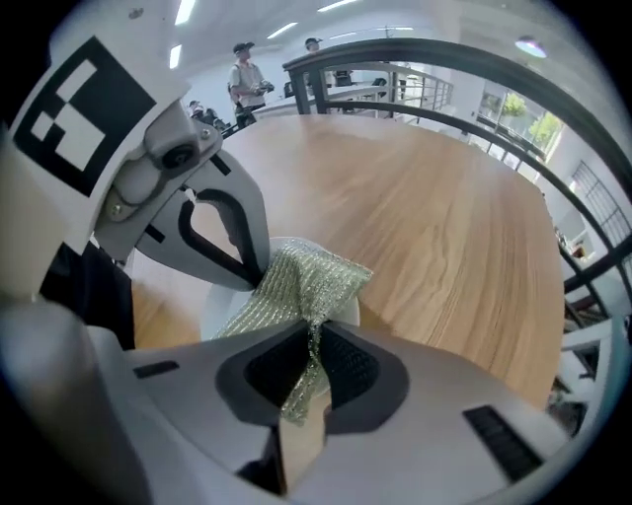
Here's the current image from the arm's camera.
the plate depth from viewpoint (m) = 0.129
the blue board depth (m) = not in this picture
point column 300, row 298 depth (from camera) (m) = 0.116
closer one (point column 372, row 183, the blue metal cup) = can't see any blue metal cup
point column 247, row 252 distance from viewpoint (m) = 0.121
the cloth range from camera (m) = 0.119
